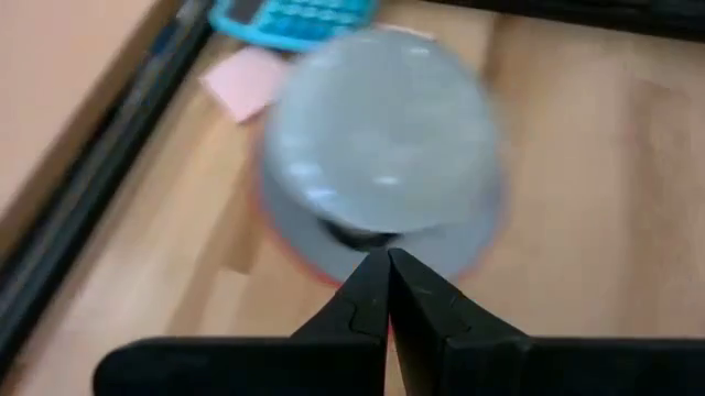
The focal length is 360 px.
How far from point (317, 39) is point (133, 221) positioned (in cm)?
23.9

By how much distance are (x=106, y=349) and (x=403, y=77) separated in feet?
0.982

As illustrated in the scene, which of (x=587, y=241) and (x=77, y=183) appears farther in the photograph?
(x=77, y=183)

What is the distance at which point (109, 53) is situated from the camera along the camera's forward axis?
1.276ft

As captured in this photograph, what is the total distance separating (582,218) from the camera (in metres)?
0.284

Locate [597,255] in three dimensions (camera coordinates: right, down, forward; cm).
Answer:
(18.6, 4.2, 27.2)

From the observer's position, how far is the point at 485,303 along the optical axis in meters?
0.265

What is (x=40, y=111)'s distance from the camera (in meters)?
0.365

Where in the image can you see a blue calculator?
[293, 17]

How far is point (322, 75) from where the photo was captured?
5.26 inches

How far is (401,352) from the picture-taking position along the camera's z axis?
0.086 m

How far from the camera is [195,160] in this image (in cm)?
33.2

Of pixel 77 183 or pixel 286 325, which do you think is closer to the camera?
pixel 286 325

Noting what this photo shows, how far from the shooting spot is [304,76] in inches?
5.24

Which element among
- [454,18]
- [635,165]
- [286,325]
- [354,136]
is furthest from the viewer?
[454,18]

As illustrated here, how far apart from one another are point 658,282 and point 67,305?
18.16 inches

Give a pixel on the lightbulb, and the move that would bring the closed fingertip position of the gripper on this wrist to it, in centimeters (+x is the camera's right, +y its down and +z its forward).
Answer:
[379, 143], offset (-0.2, -3.9, 1.5)

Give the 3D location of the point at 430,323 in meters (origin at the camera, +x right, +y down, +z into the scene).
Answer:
(0.013, 0.022, 0.064)

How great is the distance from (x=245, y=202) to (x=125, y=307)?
0.125 m
